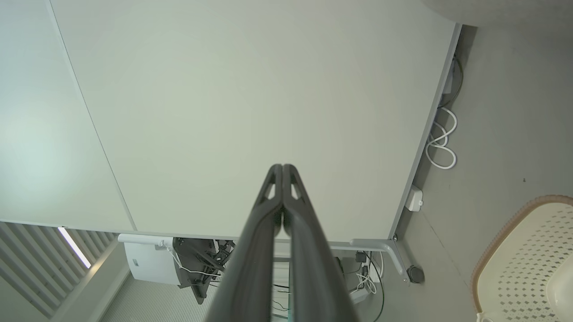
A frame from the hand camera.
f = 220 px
What distance is the point at (399,58) from the camera at?
a) 0.40 m b) 0.62 m
-> b)
distance from camera to the point at (112,172)?
a) 3.97 m b) 0.86 m c) 1.85 m d) 0.40 m
-> b)
camera to the point at (114,148) distance pls
a) 0.45 m b) 0.80 m
-> b)
Identify the one closer to the camera: the point at (390,155) or the point at (414,262).
a) the point at (390,155) b) the point at (414,262)
-> a)
What's the 3D distance the point at (511,213) to the point at (502,158)?
a) 0.13 m b) 0.05 m c) 0.09 m
-> a)
i need the depth for the point at (502,158)
a) 0.35 m b) 0.77 m c) 1.14 m d) 0.52 m
-> d)
i need the depth for the point at (511,213)
a) 0.49 m b) 1.03 m c) 0.23 m d) 0.11 m
-> a)
Estimate, in the real 3D scene, the distance from the point at (114,148) to the point at (390,155).
a) 2.16 m b) 1.01 m
-> b)
